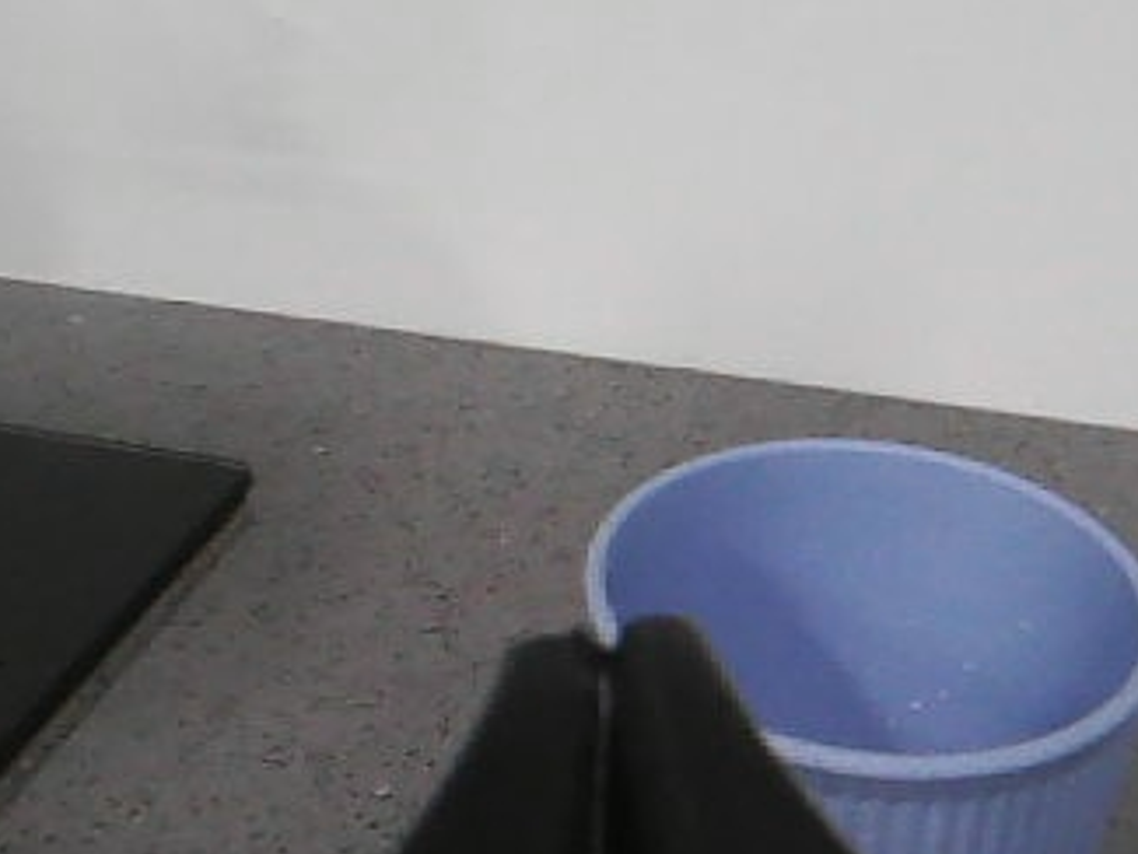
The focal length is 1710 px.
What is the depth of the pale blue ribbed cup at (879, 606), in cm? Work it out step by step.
Real span ≈ 8.1 cm
Opposite edges: (712, 455), (1107, 812)
Span in the image = sqrt((1107 - 712)^2 + (812 - 455)^2) = 532 px
Distance from the camera = focal length * real span / span in the image = 1710 * 8.1 / 532 = 26.0 cm
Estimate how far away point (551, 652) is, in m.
0.104
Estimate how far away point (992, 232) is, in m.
0.506
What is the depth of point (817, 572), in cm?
28.5
